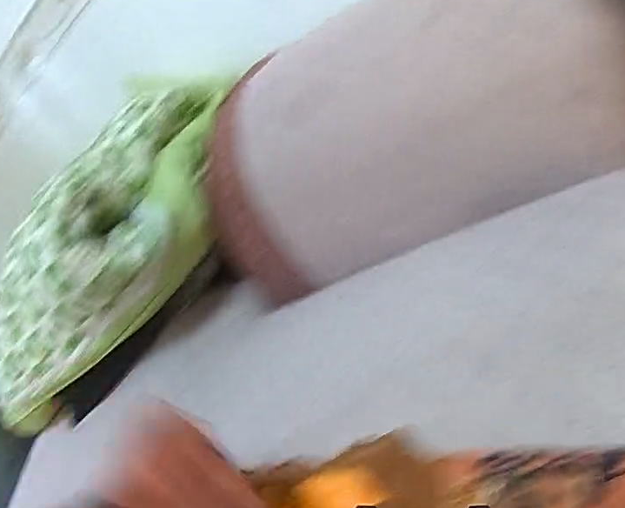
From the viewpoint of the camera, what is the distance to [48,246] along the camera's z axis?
47.7cm

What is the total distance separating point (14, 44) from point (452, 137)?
2.883 ft

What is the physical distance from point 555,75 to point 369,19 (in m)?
0.190

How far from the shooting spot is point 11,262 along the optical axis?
54.3cm

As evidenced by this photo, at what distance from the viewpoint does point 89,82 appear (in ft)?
2.850

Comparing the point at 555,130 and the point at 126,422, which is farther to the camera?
the point at 126,422

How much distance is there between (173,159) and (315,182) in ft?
0.655

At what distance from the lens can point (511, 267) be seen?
0.347 metres

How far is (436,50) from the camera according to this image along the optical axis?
0.423 m

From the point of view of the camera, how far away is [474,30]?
40.4 centimetres

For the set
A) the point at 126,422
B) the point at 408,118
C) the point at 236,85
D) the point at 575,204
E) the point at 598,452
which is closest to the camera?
the point at 598,452

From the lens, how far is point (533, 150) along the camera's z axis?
1.317 feet

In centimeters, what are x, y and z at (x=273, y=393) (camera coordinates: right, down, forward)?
(-3.2, 10.8, 41.2)

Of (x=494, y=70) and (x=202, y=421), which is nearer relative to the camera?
(x=494, y=70)

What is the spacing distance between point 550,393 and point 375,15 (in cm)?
39.1

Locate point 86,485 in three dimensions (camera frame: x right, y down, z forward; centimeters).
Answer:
(-25.5, 23.0, 50.3)

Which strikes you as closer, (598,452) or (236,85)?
(598,452)

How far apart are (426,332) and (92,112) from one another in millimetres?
802

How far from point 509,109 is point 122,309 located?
1.335 feet

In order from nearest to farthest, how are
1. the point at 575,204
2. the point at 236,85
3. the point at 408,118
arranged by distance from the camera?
the point at 575,204, the point at 408,118, the point at 236,85

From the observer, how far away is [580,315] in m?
0.267

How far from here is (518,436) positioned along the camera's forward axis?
0.230 m

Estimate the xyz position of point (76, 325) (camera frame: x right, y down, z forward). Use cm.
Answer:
(-25.6, 6.4, 53.7)
